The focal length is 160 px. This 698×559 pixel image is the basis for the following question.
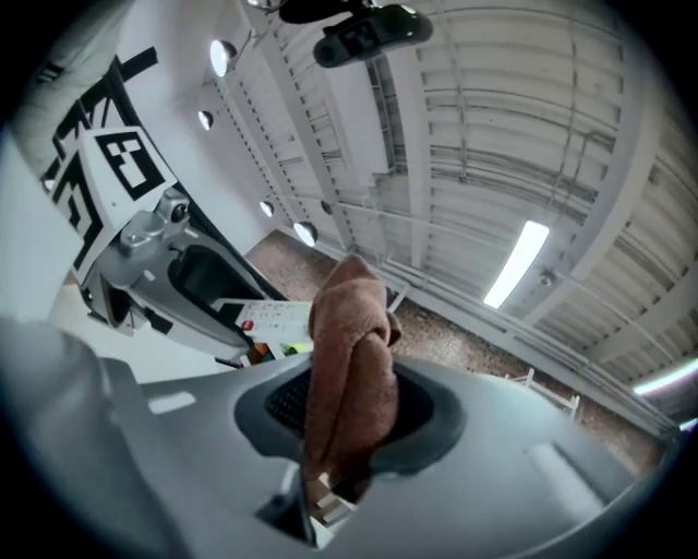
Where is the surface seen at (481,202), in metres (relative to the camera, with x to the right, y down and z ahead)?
(1.429, -0.766, 1.448)

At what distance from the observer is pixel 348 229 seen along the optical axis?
3.718 meters

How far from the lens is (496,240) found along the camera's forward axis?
1.583m

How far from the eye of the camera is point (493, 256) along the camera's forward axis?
5.714 ft

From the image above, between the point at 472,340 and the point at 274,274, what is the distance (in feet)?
15.588

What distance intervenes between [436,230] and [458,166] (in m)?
0.977

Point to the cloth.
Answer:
(349, 388)

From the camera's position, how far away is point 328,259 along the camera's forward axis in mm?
4152

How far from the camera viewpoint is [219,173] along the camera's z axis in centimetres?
376.6

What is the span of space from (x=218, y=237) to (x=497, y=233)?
2.580 meters

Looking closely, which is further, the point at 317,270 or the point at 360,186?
the point at 317,270

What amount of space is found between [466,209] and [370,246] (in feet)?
7.382

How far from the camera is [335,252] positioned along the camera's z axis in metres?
4.185

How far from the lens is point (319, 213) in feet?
13.948

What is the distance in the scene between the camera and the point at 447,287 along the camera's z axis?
2.296 m

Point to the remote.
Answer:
[275,324]

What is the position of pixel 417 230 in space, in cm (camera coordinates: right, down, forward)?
(89.0, -56.0, 210.4)

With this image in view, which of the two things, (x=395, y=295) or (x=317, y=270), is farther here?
(x=317, y=270)

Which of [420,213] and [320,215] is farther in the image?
[320,215]
